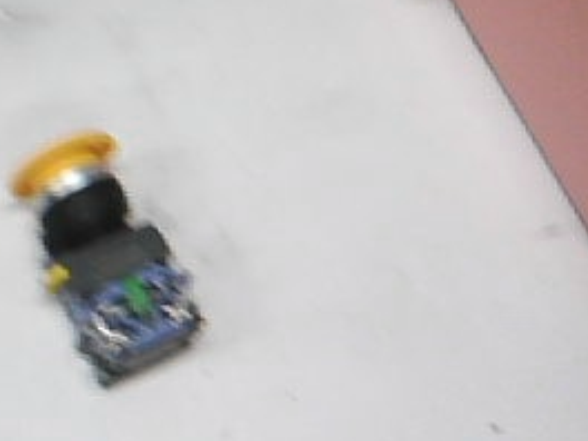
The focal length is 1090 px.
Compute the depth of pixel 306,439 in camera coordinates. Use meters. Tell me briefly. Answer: About 0.362 m.
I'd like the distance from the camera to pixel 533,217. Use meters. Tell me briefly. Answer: Approximately 0.418 m.
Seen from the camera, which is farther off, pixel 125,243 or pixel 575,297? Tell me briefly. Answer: Pixel 575,297.
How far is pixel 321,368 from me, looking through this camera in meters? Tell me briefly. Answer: 0.373 m from the camera.
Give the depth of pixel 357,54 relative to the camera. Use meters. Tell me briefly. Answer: Estimated at 0.434 m.
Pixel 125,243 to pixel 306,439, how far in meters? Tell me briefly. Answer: About 0.085 m.
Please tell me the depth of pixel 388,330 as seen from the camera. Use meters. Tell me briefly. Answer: Its depth is about 0.384 m.
